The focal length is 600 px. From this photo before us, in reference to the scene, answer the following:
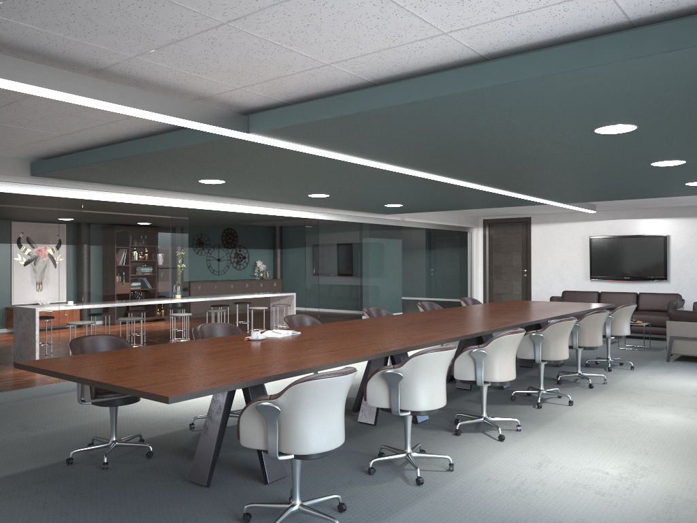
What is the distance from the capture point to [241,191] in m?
6.65

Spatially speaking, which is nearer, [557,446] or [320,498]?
[320,498]

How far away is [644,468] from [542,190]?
3666 mm

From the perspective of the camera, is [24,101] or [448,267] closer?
[24,101]

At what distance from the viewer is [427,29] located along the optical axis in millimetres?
2468

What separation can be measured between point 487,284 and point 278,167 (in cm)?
849

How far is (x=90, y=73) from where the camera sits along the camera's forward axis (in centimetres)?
302

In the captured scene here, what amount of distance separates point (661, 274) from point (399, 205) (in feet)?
17.5

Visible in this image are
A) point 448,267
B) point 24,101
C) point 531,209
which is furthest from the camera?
point 448,267

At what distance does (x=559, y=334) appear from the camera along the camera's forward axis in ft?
16.9

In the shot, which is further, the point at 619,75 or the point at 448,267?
the point at 448,267

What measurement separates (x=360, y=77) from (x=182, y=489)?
2.41 m

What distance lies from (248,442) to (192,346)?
1297mm

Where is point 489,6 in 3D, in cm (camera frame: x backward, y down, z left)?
(-225, -95, -52)

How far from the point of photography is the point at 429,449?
4.01m

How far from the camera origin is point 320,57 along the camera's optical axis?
110 inches

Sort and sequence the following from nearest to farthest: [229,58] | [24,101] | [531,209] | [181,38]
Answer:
[181,38]
[229,58]
[24,101]
[531,209]

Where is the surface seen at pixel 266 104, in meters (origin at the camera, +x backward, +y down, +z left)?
(-3.63, -0.94, 0.49)

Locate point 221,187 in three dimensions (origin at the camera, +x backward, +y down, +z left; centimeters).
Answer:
(-634, -78, 133)

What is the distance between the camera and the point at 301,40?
2.59 metres

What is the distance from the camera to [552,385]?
610cm

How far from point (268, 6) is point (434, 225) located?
9373 millimetres

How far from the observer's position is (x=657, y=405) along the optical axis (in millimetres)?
5215
